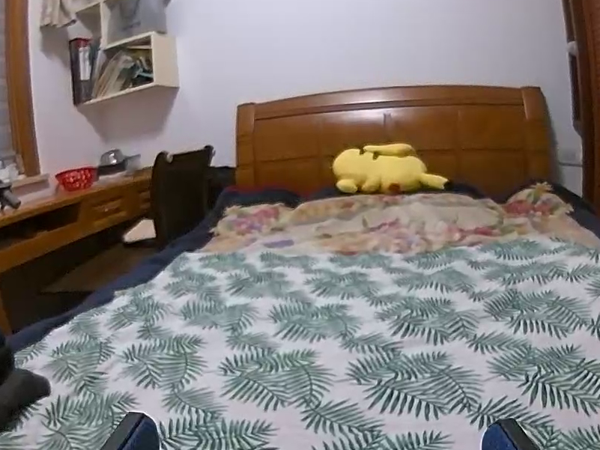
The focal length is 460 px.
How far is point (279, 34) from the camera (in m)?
2.008
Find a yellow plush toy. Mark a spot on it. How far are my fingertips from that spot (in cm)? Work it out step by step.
Where the fingertips would meet: pixel (322, 420), depth ≈ 12.9 cm
Yellow plush toy: pixel (385, 167), depth ≈ 182.3 cm
Ahead = object depth − fingertip depth = 182.3 − 12.9 = 169.4 cm
Right of the fingertips ≈ 26.9 cm
Down from the fingertips ≈ -55.2 cm
Total distance = √(ahead² + right² + down²) = √(169.4² + 26.9² + (-55.2)²) = 180.2 cm
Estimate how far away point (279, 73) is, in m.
2.078
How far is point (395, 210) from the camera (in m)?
1.666
